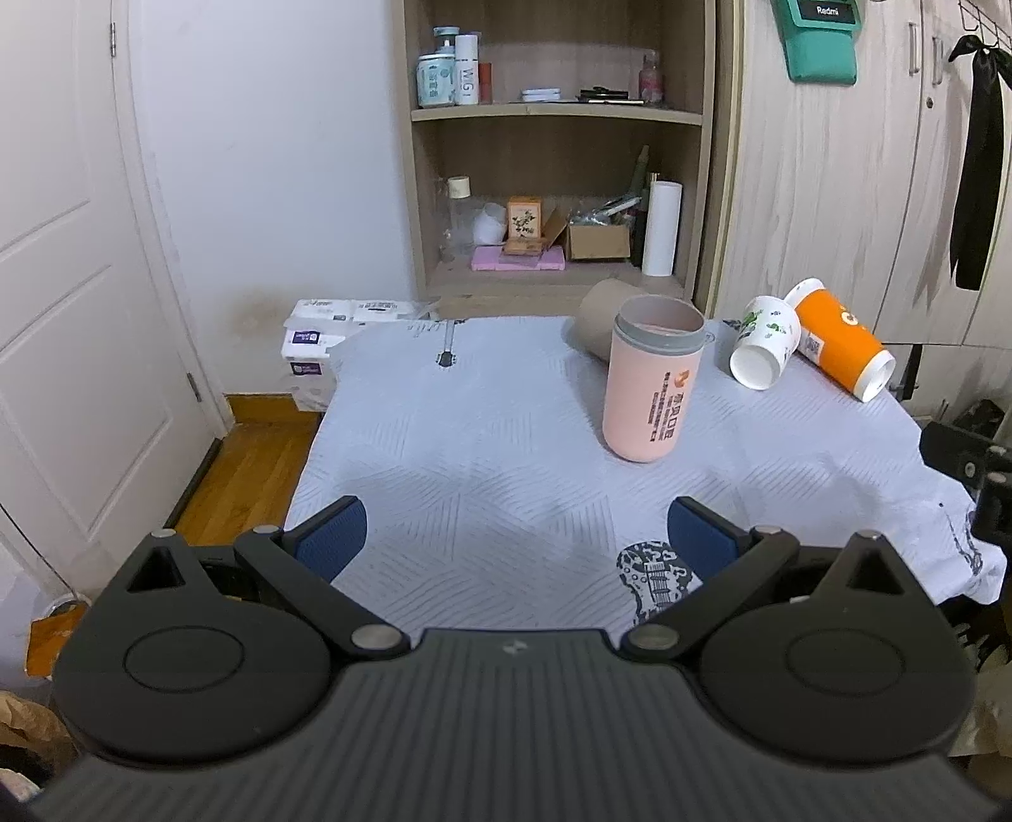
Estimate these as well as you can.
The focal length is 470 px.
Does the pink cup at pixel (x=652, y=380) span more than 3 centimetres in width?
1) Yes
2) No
1
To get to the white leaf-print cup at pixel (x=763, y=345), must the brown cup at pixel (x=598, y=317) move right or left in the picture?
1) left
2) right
2
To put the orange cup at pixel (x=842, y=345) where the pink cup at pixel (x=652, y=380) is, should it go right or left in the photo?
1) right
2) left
2
